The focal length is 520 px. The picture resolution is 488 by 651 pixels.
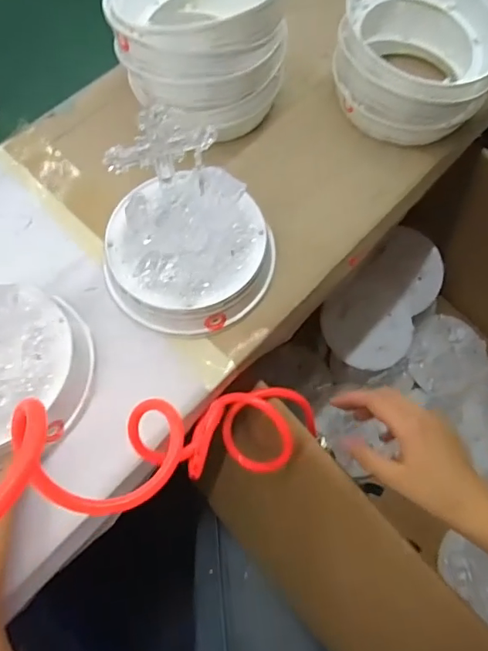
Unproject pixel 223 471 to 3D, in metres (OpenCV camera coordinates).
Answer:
(-0.021, 0.154, 0.563)

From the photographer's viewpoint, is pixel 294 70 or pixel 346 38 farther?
pixel 294 70

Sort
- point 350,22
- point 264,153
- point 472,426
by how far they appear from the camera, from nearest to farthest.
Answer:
point 350,22
point 264,153
point 472,426

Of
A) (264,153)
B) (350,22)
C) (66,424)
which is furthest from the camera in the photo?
(264,153)

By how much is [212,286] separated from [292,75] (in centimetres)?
28.9

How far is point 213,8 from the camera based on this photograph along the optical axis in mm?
508

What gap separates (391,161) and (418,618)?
0.411 m

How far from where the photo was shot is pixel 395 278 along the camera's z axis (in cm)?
72.5

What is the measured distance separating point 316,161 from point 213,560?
44.5 cm

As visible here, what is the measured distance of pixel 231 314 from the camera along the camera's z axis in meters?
0.441

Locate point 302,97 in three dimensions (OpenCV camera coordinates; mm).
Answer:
(63, -246, 548)

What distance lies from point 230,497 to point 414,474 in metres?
0.225

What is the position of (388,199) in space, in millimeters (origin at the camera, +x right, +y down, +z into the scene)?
(141, -123, 497)

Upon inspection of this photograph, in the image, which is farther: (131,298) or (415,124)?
(415,124)

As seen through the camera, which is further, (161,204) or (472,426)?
(472,426)

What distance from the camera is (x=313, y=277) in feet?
1.551

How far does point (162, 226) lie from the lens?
0.439 metres

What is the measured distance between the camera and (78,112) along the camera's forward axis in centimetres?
54.5

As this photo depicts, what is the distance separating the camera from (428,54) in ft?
1.760

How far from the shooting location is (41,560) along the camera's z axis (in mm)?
391

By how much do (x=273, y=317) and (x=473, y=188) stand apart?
14.24 inches

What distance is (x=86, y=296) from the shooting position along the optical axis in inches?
18.50

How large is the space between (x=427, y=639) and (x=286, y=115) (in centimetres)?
50.3
